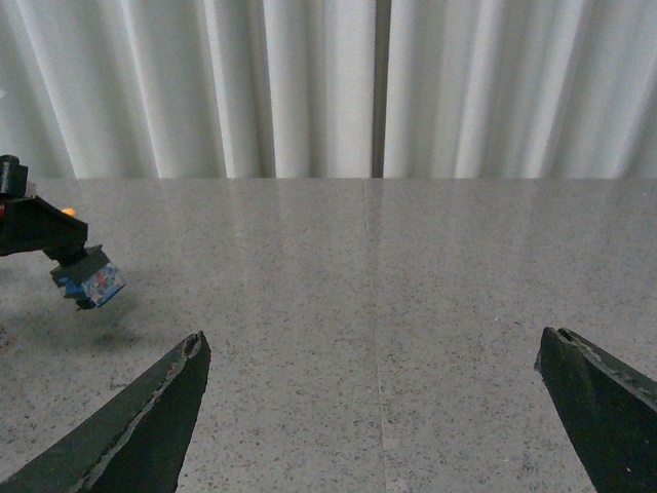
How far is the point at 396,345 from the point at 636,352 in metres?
0.189

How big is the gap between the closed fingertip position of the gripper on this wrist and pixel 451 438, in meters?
0.198

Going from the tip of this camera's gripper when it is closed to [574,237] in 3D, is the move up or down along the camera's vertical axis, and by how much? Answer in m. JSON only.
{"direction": "up", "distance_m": 0.039}

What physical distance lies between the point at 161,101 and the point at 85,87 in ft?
0.382

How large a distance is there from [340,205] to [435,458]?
14.85 inches

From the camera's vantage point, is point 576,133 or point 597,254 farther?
point 576,133

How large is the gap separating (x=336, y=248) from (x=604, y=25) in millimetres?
501

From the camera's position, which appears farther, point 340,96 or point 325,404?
point 340,96

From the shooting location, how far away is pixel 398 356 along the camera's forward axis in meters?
0.319

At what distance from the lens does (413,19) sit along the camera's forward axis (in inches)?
21.58

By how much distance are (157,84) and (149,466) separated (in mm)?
648

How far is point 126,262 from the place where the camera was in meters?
0.445

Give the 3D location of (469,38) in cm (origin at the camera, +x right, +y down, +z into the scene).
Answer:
(19.7, -29.8, 56.7)

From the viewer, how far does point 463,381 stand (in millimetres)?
297

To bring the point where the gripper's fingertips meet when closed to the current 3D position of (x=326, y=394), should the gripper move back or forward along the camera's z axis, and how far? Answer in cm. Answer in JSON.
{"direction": "forward", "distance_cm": 18.8}

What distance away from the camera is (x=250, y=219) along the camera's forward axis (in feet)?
1.758

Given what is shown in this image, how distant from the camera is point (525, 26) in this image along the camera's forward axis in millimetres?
568

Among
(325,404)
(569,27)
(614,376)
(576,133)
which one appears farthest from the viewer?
(576,133)

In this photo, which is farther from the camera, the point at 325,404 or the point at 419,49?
the point at 419,49

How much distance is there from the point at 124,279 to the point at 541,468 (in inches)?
15.30

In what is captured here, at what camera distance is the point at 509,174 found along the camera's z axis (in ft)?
2.227

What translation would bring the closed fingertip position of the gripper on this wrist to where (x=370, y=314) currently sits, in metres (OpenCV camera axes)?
(0.029, 0.034, 0.264)

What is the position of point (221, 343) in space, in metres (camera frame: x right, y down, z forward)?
(-0.089, 0.076, 0.335)

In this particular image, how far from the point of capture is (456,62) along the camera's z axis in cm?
58.7

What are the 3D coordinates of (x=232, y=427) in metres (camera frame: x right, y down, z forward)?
(-0.063, 0.116, 0.267)

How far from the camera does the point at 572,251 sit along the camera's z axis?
45.6 cm

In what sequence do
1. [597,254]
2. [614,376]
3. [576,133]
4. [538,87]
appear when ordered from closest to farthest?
[614,376] → [597,254] → [538,87] → [576,133]
